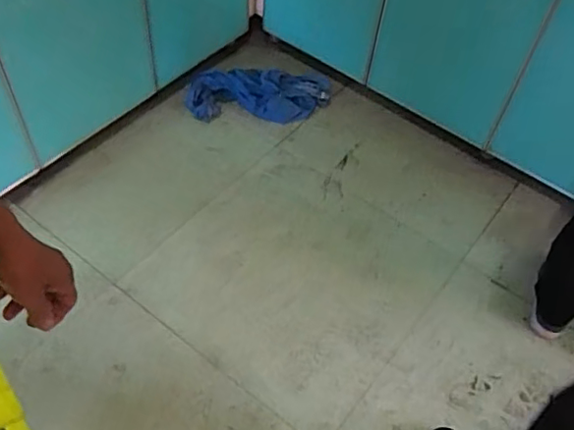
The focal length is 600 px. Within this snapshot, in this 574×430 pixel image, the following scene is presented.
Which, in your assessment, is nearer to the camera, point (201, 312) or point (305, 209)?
point (201, 312)

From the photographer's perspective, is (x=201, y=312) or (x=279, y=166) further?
(x=279, y=166)

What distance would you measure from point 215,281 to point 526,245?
821mm

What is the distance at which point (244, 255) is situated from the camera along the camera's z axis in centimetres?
150.8

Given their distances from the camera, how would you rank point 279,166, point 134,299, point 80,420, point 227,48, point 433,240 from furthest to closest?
point 227,48, point 279,166, point 433,240, point 134,299, point 80,420

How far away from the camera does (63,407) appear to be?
1.207 meters

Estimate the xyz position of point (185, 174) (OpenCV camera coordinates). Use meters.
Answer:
(-0.290, -0.116, 1.720)

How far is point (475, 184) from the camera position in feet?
5.650

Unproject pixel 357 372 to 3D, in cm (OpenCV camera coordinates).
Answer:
(15.3, 34.4, 130.7)

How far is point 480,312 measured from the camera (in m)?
1.445

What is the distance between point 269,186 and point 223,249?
24.3 centimetres

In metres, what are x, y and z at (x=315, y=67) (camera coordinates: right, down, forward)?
(0.089, -0.469, 1.913)

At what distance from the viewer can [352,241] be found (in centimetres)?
153.2

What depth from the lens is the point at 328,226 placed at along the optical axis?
156.2 centimetres

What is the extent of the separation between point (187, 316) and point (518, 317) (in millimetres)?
791

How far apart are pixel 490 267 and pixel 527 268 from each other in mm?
94

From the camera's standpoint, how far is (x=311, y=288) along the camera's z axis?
4.765ft

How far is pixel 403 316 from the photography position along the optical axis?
1.405 m

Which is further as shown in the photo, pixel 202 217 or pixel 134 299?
pixel 202 217

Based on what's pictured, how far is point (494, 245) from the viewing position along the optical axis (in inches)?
62.86

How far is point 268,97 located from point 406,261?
0.666 meters

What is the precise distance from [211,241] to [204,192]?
7.00 inches

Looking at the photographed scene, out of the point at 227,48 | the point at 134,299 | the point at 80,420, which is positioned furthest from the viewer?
the point at 227,48
